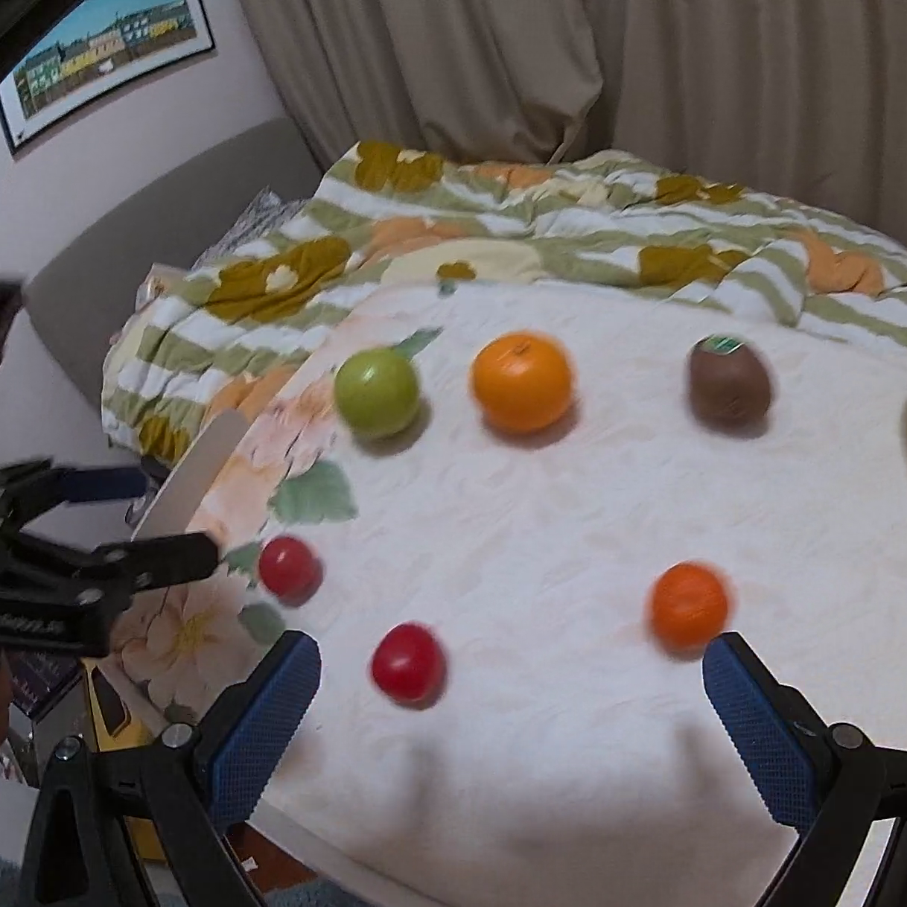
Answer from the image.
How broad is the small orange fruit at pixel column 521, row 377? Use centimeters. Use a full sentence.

The small orange fruit at pixel column 521, row 377 is roughly 5.3 cm across.

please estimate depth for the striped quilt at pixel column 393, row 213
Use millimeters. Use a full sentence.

Measured from the camera, the striped quilt at pixel column 393, row 213 is 844 mm away.

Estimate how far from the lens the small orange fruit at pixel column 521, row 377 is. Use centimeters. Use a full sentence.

The small orange fruit at pixel column 521, row 377 is at a depth of 22.8 cm.

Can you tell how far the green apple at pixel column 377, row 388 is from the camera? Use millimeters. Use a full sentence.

The range from the camera to the green apple at pixel column 377, row 388 is 243 mm.

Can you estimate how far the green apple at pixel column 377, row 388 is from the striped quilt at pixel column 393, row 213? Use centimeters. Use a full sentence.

Measured point to point, the striped quilt at pixel column 393, row 213 and the green apple at pixel column 377, row 388 are 86.4 cm apart.

